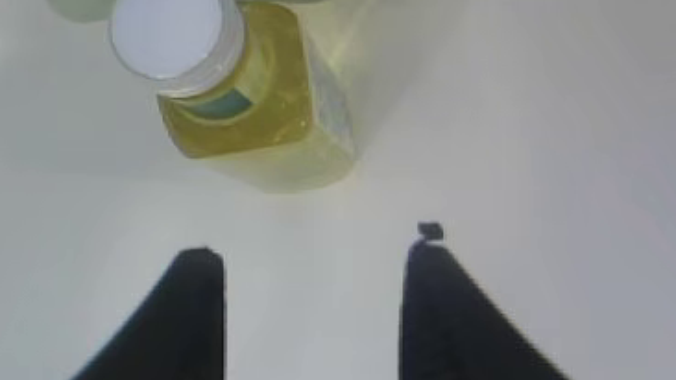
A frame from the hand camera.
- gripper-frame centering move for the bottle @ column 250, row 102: 0.8 in to the left, 2.0 in down
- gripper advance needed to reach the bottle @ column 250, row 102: 8.0 in
